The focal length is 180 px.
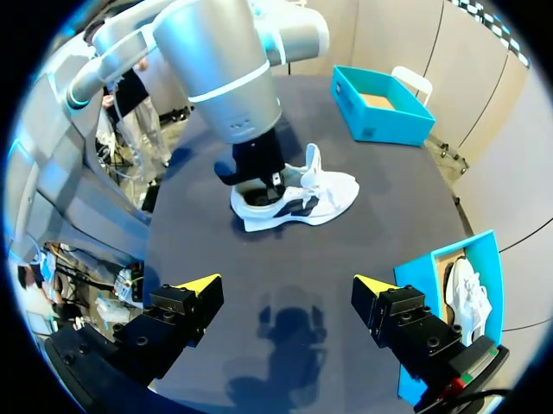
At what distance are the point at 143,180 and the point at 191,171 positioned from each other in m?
1.416

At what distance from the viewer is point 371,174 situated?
0.479m

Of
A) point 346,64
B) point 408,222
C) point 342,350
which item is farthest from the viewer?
point 346,64

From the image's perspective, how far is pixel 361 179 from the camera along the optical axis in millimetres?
471

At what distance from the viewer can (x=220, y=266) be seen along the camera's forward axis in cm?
37.9

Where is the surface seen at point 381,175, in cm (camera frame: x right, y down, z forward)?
(27.4, -10.8, 47.8)

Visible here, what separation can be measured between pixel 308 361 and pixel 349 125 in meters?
0.695

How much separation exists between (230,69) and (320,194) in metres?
0.290

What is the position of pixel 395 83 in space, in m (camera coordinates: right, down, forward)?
(0.492, -0.593, 0.567)

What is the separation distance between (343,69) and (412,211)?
0.646m

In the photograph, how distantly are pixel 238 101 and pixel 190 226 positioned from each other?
1.211 ft

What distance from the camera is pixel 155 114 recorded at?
111.2cm

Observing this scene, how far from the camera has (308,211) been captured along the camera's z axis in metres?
0.388

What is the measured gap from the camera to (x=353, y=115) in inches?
19.92

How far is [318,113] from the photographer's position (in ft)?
1.995

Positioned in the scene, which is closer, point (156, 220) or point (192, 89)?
point (192, 89)

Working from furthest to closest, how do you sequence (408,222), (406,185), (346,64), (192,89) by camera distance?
(346,64) → (406,185) → (408,222) → (192,89)

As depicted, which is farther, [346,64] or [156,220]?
[346,64]

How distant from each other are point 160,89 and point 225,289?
2598 millimetres

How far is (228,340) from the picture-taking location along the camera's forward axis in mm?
305

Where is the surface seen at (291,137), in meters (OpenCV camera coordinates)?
(0.011, -0.239, 0.546)

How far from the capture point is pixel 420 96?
4.259ft
